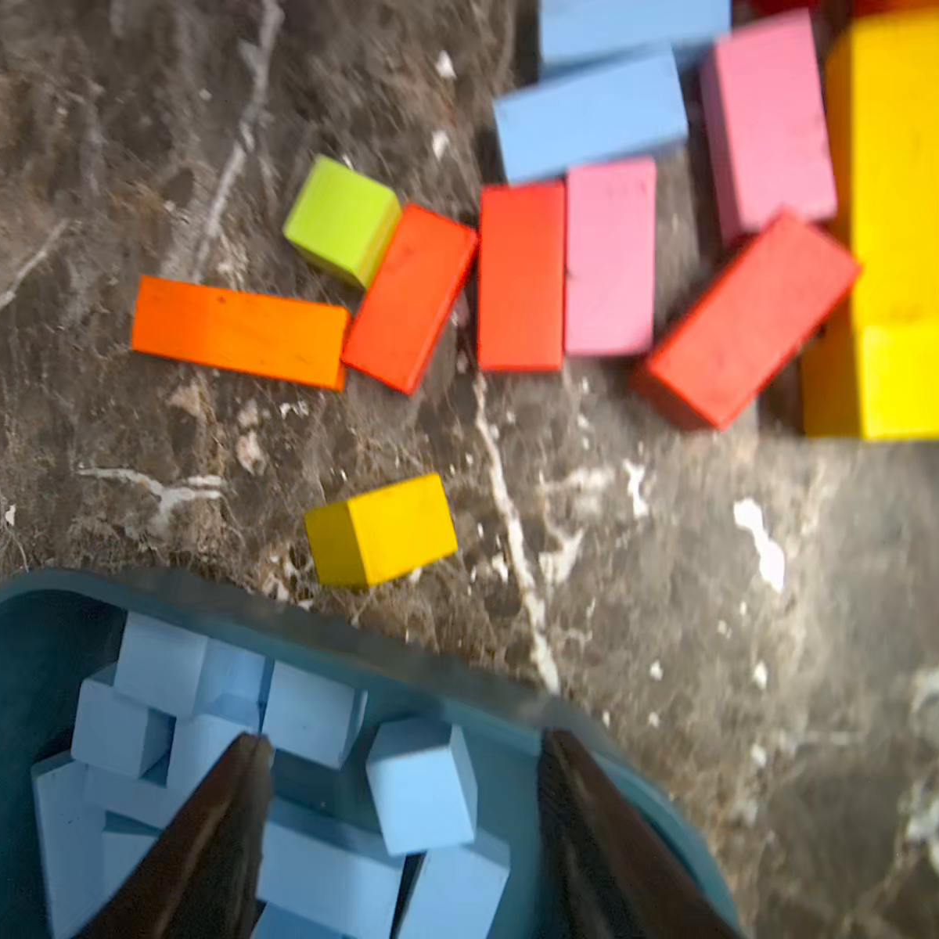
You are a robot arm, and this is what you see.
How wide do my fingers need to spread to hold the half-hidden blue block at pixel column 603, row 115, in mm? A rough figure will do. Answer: 31 mm
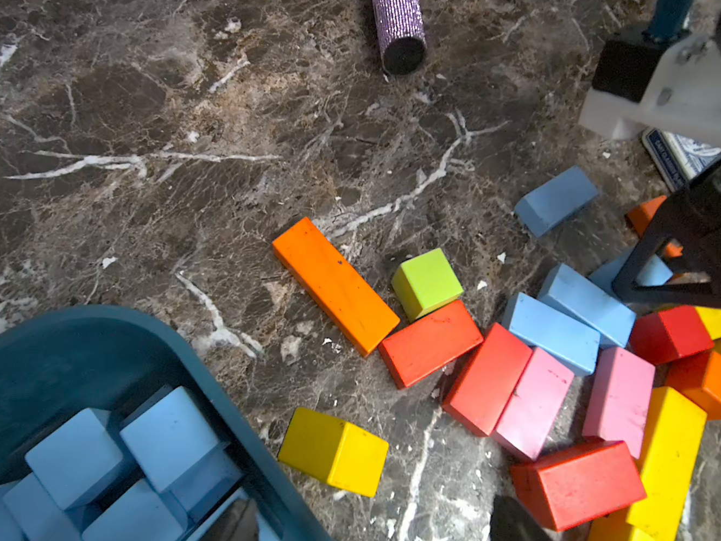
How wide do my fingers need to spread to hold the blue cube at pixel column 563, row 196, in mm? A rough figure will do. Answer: 29 mm
